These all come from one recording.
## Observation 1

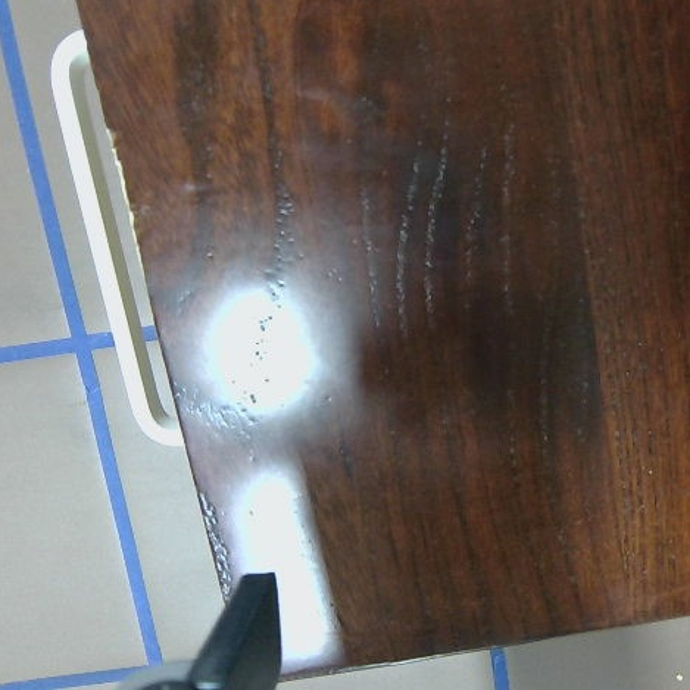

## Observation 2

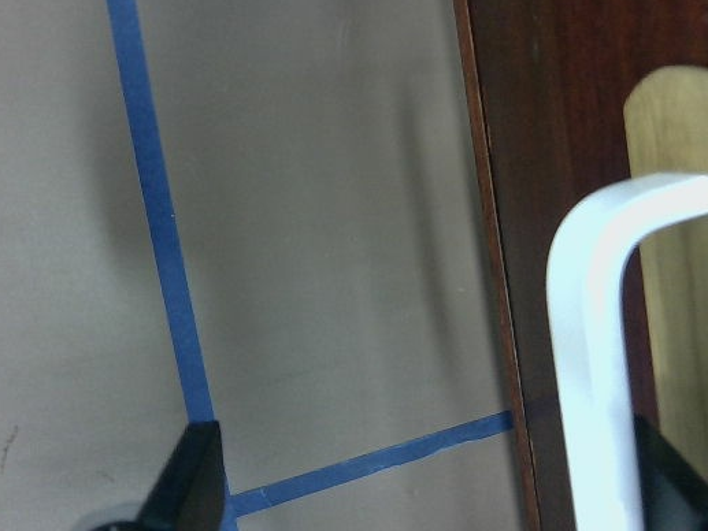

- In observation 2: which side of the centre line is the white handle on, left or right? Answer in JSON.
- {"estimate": "right"}
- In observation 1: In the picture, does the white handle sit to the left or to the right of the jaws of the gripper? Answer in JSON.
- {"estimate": "left"}
